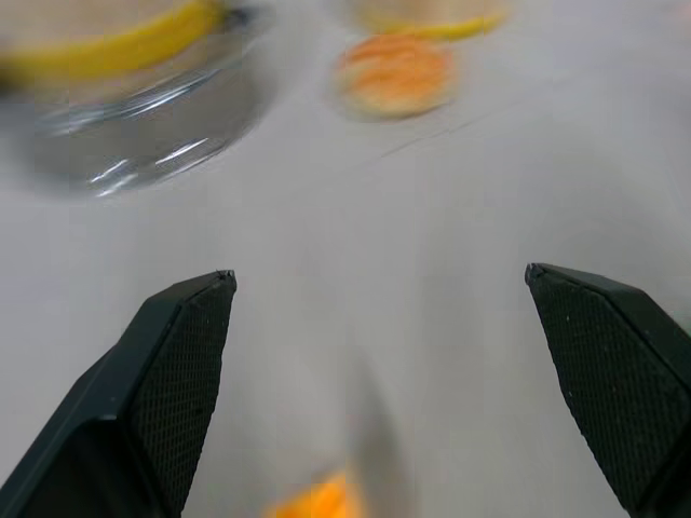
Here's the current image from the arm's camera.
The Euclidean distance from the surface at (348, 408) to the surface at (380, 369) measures 0.024 metres.
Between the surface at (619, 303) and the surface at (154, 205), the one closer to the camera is the surface at (619, 303).
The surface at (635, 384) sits 0.065 metres from the camera.
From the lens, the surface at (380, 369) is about 0.203 metres away.
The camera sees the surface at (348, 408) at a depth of 0.192 metres.
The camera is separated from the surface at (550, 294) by 0.093 metres.
